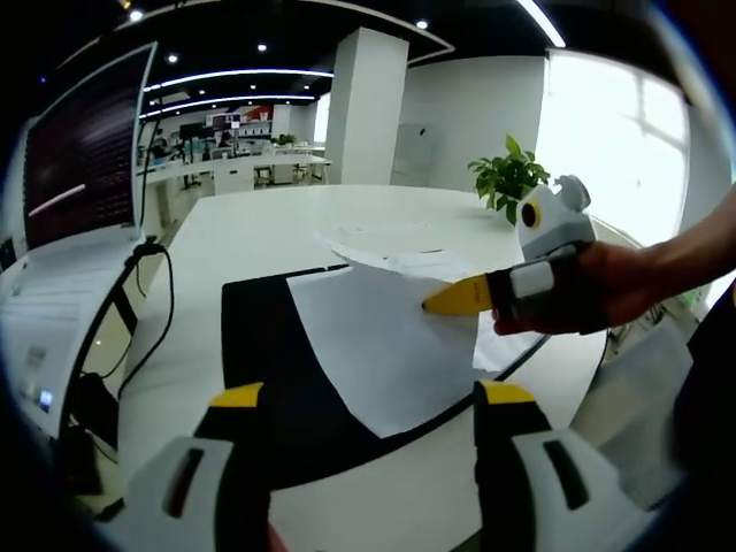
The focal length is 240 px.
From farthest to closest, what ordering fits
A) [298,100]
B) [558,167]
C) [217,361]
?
[298,100] > [558,167] > [217,361]

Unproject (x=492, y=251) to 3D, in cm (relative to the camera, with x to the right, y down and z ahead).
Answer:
(34.1, -7.0, 61.5)

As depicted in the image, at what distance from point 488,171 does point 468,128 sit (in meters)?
2.24

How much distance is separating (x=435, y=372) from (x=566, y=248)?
189mm

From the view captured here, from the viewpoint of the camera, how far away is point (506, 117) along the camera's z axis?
201.0 centimetres

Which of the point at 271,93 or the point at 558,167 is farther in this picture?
the point at 271,93

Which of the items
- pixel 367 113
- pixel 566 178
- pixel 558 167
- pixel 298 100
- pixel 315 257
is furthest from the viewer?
pixel 298 100

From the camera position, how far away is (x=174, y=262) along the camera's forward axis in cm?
38.9

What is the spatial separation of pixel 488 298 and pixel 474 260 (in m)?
0.42

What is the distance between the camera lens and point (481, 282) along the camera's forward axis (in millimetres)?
158

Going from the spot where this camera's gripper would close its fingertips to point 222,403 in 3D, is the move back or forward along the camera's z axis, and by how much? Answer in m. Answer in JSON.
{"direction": "back", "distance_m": 0.041}

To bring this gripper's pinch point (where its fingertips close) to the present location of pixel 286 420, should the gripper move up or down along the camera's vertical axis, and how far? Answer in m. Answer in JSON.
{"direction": "down", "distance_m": 0.078}

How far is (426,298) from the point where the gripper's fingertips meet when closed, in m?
0.09

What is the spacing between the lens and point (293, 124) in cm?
628.3

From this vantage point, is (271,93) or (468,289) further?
(271,93)

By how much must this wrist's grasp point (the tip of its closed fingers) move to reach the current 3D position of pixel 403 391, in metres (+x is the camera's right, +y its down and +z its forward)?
(0.030, 0.062, 0.117)

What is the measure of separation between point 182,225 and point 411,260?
25.87 inches

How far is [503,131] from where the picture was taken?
2108 millimetres

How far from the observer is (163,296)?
0.30m

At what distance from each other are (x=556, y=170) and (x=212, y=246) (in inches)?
110.62

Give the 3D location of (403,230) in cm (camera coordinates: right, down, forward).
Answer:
(8.9, -12.5, 65.4)

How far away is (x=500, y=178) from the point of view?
81.7 centimetres

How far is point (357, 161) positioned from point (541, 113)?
7.535 feet

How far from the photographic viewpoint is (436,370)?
257 mm

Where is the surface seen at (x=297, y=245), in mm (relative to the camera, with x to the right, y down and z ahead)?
(-157, -66, 501)

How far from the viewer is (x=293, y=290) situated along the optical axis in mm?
364

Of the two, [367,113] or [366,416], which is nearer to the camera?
[366,416]
